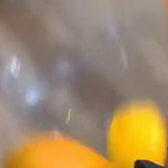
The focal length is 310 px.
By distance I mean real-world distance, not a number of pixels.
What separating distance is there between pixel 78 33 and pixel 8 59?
94mm

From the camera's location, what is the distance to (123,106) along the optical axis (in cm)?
32.3

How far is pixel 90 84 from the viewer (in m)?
0.348

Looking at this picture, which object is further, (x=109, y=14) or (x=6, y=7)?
(x=6, y=7)

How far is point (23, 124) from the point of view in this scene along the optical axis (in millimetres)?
338

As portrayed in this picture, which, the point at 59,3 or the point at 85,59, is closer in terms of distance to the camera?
the point at 85,59

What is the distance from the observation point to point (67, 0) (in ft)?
1.435

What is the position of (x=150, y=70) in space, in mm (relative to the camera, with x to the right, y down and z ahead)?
(65, -13, 340)

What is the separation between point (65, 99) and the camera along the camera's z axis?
344 millimetres

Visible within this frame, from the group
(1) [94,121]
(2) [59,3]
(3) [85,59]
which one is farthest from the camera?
(2) [59,3]

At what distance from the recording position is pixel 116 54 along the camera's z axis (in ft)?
1.192

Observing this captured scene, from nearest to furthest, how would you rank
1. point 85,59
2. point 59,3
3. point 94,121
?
point 94,121 → point 85,59 → point 59,3

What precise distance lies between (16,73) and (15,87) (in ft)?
0.067

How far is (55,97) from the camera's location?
1.147 ft

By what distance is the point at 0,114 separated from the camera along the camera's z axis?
0.354m

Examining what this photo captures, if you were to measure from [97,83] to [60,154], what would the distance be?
0.776 ft

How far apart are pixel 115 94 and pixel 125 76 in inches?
0.89

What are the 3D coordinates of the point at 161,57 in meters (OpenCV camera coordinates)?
(0.077, -0.026, 0.346)

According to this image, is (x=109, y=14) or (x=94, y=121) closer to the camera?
(x=94, y=121)

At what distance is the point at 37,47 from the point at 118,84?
0.121 meters

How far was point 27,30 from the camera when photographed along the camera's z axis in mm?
424

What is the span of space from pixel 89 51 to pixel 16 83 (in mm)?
92

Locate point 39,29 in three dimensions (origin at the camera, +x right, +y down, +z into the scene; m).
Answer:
(-0.060, -0.071, 0.420)
